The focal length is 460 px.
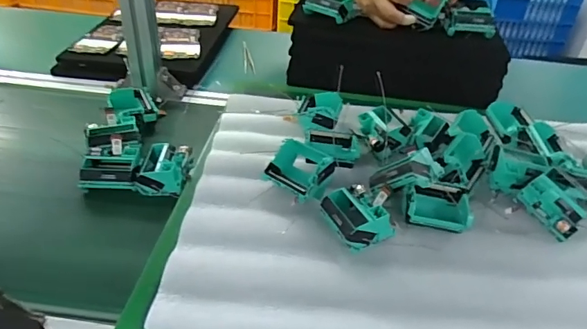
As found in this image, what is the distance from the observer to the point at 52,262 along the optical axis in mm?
437

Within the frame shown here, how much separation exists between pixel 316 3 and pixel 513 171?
0.403 metres

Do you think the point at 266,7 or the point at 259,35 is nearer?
the point at 259,35

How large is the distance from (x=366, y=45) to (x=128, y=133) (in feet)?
1.348

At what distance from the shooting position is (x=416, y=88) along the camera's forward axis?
30.59 inches

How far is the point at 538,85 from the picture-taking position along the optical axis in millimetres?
1027

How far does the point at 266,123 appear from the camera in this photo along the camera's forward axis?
65.1 cm

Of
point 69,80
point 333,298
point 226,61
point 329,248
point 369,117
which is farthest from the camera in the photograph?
point 226,61

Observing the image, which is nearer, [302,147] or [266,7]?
[302,147]

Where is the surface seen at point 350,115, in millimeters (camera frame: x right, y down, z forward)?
(81, -70, 649)

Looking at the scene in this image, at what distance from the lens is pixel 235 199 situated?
1.769 ft

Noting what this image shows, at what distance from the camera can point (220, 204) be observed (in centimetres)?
53.1

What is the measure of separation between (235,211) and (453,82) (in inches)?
17.72

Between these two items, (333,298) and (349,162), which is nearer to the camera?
(333,298)

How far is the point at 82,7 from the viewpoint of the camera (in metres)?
1.635

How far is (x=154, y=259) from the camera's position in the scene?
0.456 m

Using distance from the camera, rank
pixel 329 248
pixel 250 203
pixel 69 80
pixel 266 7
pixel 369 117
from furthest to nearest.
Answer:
pixel 266 7
pixel 69 80
pixel 369 117
pixel 250 203
pixel 329 248

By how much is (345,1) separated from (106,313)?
56.6 centimetres

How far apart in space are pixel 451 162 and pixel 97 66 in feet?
2.018

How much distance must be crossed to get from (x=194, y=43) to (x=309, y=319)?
60.1 centimetres

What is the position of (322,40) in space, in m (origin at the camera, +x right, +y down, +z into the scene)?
(0.049, -0.207, 0.767)

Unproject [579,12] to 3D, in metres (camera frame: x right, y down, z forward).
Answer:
(0.922, -0.489, 1.479)

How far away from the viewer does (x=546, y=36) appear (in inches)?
59.10
